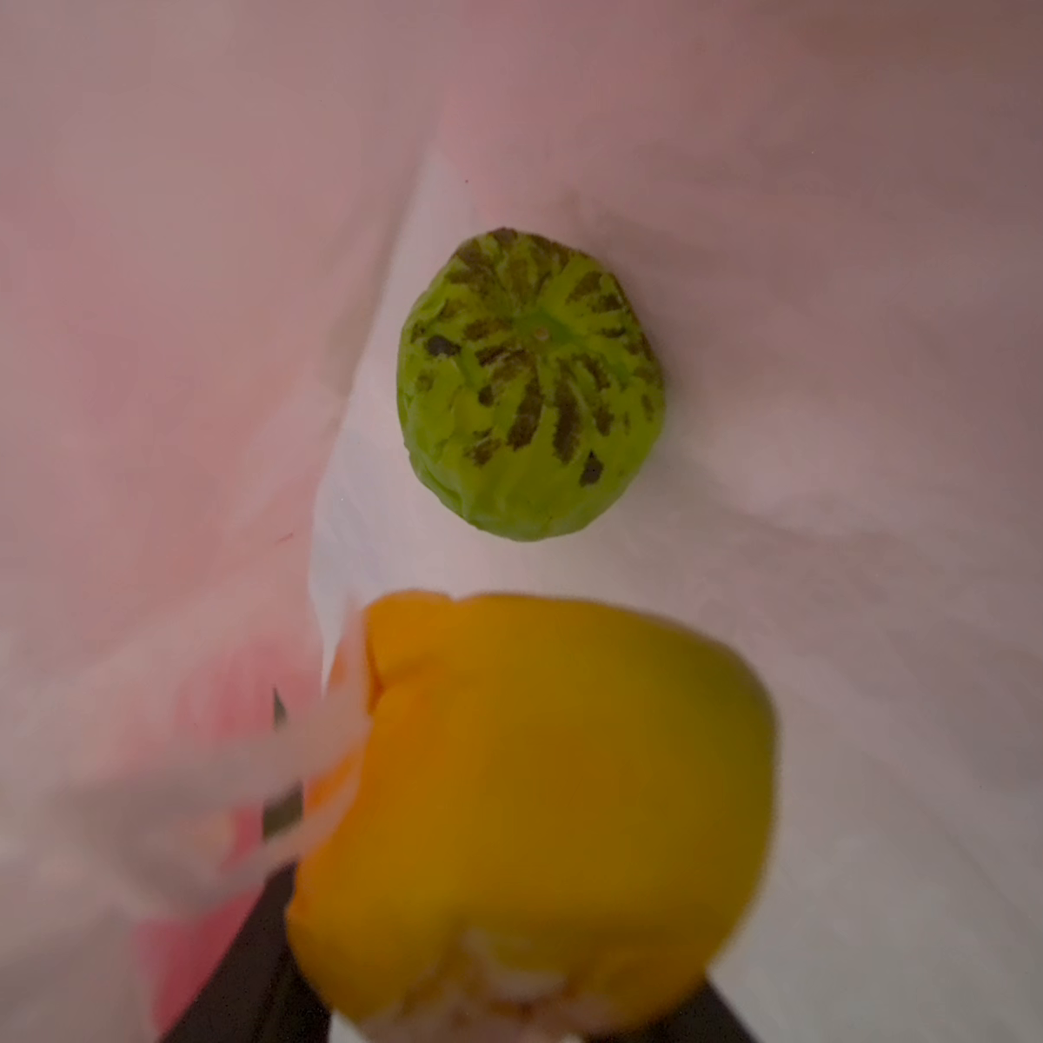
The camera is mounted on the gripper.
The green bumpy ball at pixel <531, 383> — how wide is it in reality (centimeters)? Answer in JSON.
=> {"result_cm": 6}
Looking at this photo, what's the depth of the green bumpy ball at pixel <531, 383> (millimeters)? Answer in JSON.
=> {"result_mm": 120}
